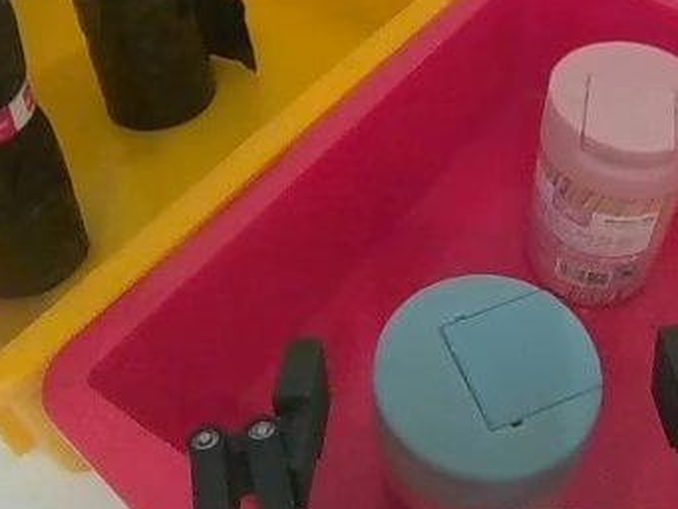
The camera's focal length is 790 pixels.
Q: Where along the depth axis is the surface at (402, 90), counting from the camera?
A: 9.9 in.
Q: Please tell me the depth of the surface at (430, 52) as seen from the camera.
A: 10.1 in.
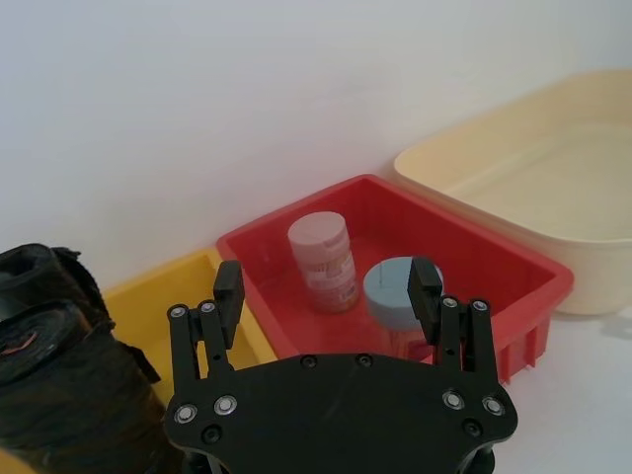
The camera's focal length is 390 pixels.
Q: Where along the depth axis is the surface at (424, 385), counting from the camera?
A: 4.3 in.
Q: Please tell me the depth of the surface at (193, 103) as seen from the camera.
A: 13.9 in.
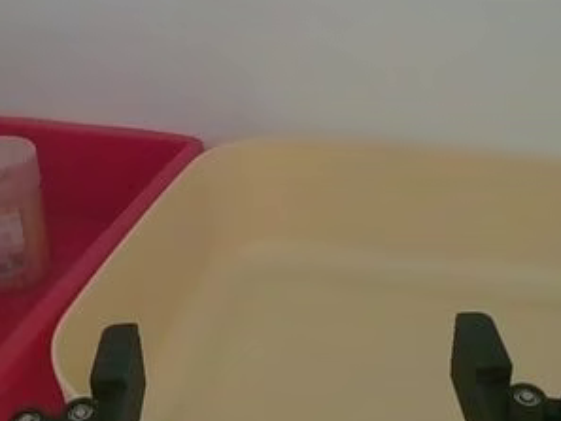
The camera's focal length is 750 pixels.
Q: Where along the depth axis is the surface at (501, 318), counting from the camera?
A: 16.4 in.
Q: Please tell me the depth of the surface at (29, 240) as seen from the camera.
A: 16.7 in.
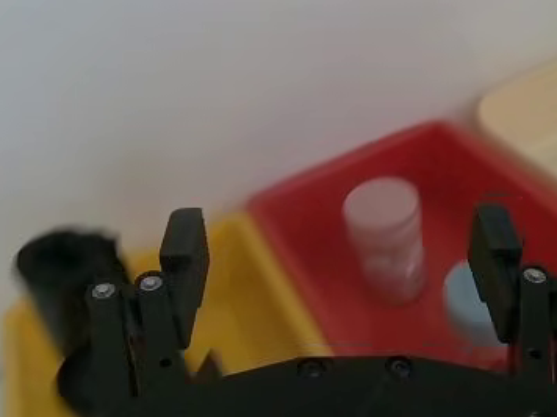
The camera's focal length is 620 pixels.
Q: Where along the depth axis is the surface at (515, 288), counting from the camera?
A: 5.9 in.
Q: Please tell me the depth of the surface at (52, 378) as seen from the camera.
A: 17.8 in.
